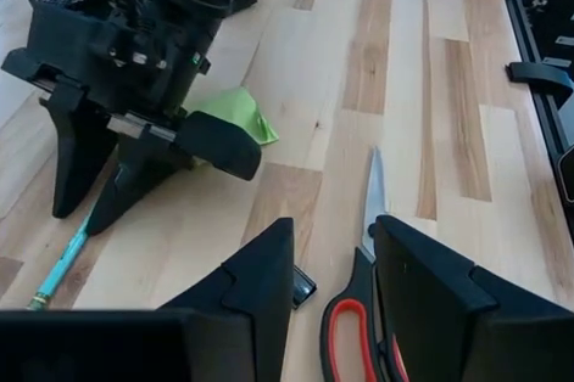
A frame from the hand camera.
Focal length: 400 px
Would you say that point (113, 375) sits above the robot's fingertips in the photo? No.
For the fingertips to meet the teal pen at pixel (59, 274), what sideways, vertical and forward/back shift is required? Left: 16.3cm / down: 9.2cm / forward: 11.1cm.
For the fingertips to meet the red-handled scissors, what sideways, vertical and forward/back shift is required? Right: 2.2cm / down: 10.5cm / forward: 10.3cm.
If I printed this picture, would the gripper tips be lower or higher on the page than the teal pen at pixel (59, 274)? Higher.
